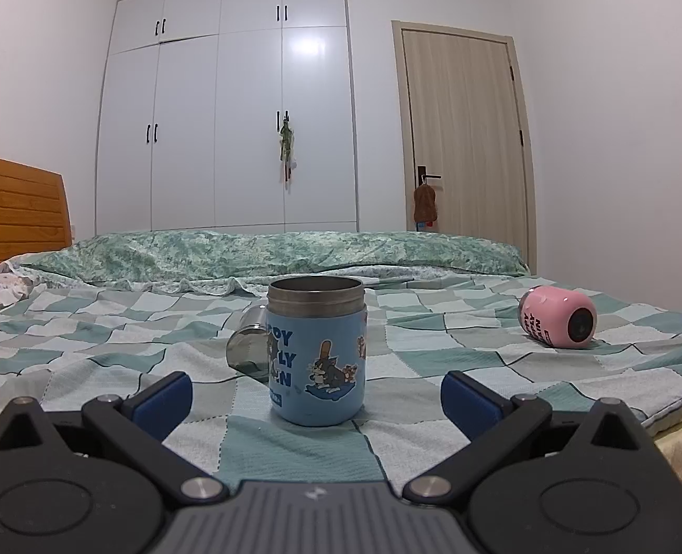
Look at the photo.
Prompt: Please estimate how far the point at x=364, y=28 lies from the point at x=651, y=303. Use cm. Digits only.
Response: 233.9

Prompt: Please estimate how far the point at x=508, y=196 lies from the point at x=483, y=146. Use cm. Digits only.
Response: 36.2

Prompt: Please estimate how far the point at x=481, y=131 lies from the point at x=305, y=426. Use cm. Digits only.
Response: 250.0

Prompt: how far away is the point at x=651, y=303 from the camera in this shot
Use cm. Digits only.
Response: 141.0

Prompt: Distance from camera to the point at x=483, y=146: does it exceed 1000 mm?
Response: yep

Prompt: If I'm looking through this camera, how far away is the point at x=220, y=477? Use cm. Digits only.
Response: 20.7

